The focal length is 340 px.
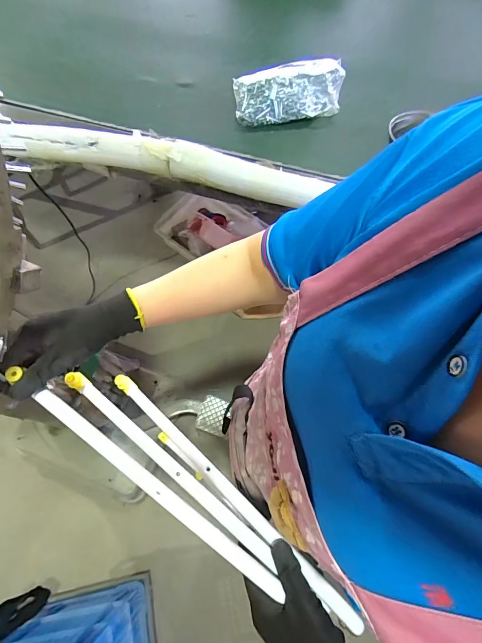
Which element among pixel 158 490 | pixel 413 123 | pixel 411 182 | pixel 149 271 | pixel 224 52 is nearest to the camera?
pixel 411 182

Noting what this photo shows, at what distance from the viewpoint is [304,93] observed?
882mm

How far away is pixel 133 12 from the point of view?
3.716 feet

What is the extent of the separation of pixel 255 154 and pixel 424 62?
719 millimetres

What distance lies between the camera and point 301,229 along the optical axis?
32.9cm

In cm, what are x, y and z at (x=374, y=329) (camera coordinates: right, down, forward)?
(8.1, 0.5, 21.3)

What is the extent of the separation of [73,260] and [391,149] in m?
1.894

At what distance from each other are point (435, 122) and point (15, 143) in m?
0.928

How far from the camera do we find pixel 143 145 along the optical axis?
796mm

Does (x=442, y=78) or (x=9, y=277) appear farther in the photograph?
(x=442, y=78)

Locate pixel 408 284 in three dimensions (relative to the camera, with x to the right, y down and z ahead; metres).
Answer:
(0.100, -0.022, 0.210)

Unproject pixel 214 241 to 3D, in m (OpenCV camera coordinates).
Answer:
(-0.138, -0.399, 1.695)

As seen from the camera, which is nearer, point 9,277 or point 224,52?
point 9,277

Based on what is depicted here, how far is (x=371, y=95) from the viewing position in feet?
3.133

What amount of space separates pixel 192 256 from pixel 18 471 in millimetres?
1220

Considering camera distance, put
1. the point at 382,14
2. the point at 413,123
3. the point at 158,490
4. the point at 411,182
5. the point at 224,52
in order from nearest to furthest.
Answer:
the point at 411,182 → the point at 158,490 → the point at 413,123 → the point at 224,52 → the point at 382,14

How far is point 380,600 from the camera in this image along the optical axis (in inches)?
7.87

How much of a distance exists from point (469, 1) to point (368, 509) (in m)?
1.594

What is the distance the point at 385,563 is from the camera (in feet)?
0.638

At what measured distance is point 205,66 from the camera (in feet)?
3.283

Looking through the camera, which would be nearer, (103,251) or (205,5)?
(205,5)

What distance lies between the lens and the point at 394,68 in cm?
109.6

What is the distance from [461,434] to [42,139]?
100.0cm
